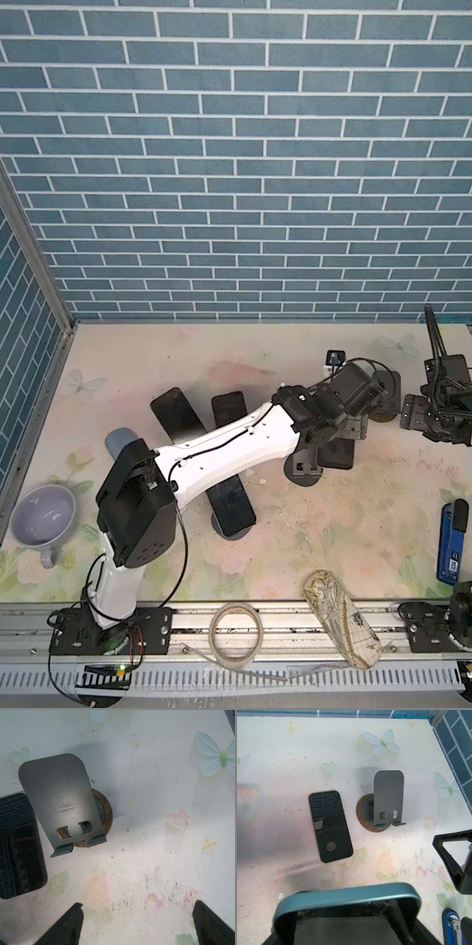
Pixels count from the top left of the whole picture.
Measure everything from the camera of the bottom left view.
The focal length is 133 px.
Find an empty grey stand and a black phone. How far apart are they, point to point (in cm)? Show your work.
Empty grey stand: pixel (58, 801), depth ≈ 15.4 cm
Black phone: pixel (14, 846), depth ≈ 21.0 cm
Gap in the image plane ≈ 11.7 cm
Depth gap = 21.0 − 15.4 = 5.6 cm
Straight-line distance = √(gap in the image plane² + depth gap²) = √(11.7² + 5.6²) = 13.0 cm
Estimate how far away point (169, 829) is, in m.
0.227
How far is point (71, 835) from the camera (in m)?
0.172
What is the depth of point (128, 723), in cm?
24.9
